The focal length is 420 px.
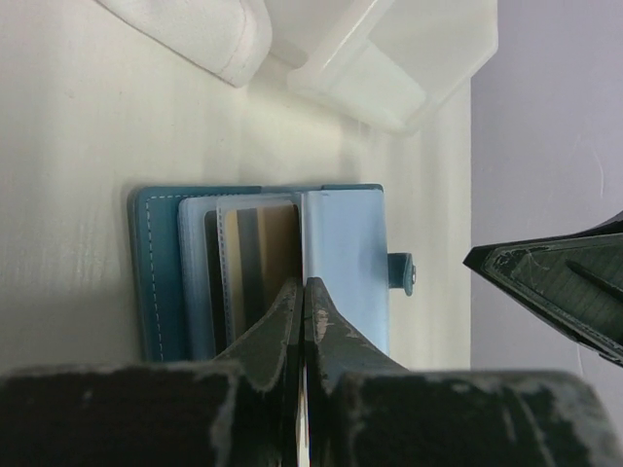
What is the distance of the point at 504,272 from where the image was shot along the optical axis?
200 mm

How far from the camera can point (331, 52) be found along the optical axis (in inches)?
5.55

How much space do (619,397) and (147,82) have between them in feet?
2.214

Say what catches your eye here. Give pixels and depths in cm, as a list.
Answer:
- tan card (278, 248): 15.4 cm

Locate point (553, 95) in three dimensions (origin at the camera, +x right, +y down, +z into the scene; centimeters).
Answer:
(35.4, -20.1, 61.1)

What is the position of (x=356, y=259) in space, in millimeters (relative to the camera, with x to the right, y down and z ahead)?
(22, 13, 206)

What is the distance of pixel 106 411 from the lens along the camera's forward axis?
31 millimetres

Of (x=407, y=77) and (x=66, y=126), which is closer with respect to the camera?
(x=66, y=126)

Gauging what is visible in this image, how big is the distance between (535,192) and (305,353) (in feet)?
2.066

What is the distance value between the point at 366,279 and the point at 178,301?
11.4 centimetres

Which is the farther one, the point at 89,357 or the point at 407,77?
the point at 407,77

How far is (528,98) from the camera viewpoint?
628 mm

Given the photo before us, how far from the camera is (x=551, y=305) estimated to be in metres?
0.195

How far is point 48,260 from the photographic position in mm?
99

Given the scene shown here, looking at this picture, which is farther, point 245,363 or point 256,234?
point 256,234

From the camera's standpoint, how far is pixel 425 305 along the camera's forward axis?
0.378m

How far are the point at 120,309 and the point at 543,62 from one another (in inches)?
27.57

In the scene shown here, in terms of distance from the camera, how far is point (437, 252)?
16.43 inches
